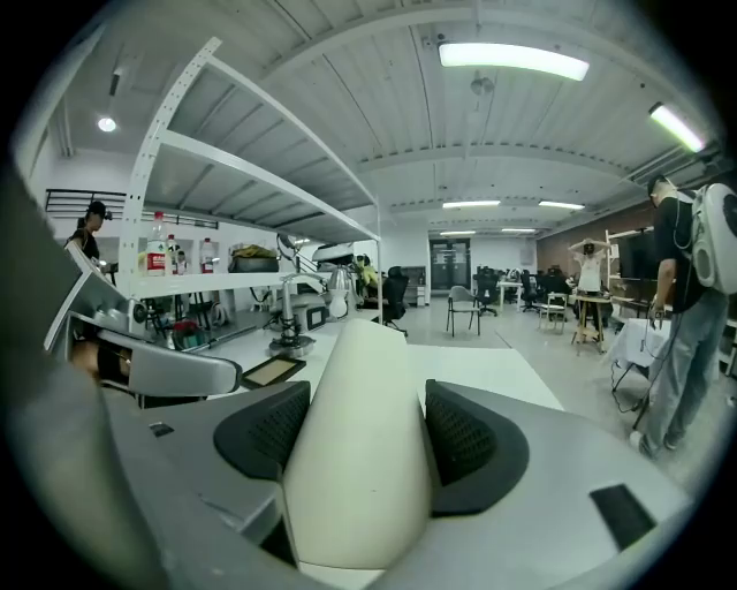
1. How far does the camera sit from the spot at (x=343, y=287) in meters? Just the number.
0.46
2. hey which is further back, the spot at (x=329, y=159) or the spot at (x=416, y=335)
spot at (x=416, y=335)
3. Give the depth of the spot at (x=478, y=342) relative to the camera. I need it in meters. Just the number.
2.23
